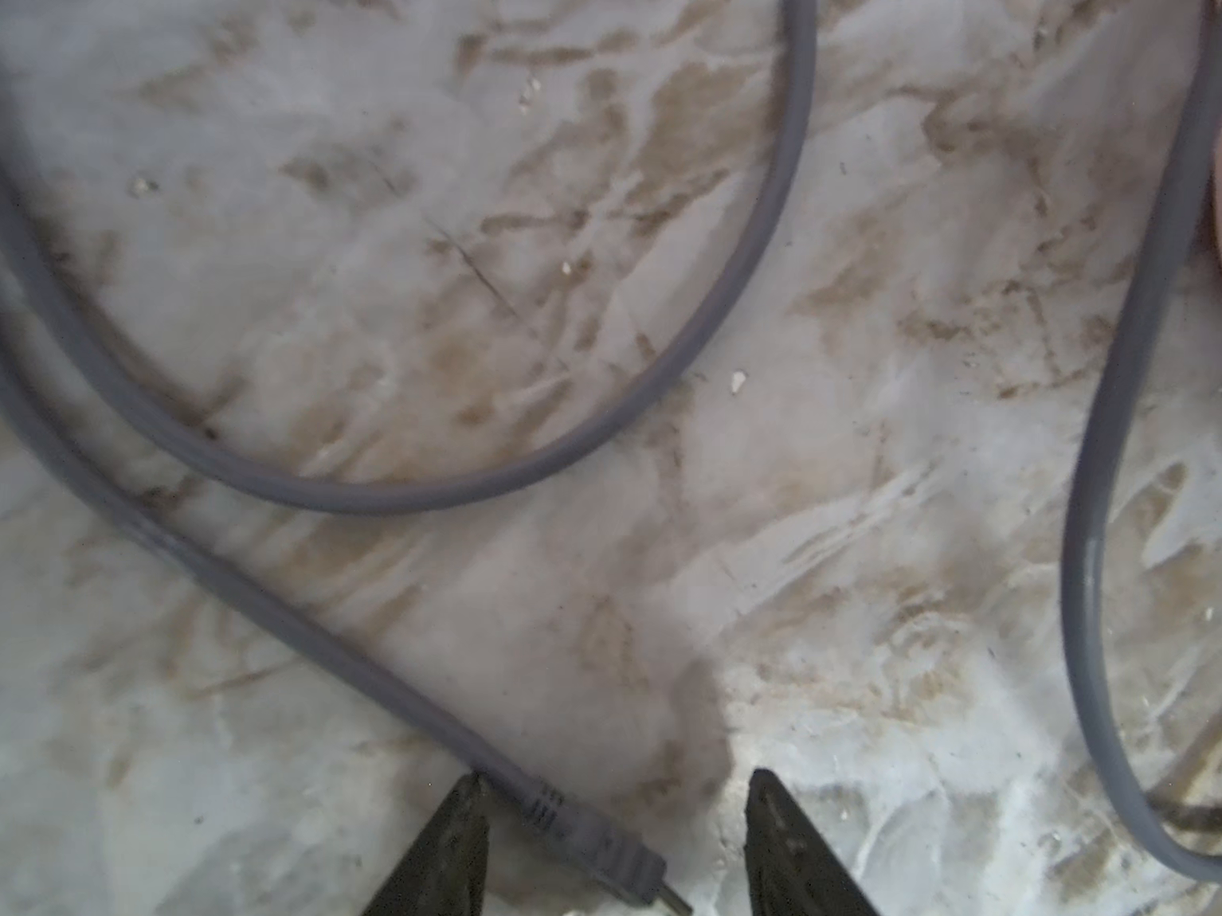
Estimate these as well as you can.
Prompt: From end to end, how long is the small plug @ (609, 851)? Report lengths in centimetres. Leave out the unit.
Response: 3.8

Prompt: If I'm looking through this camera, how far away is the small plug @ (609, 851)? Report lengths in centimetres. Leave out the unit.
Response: 9.9

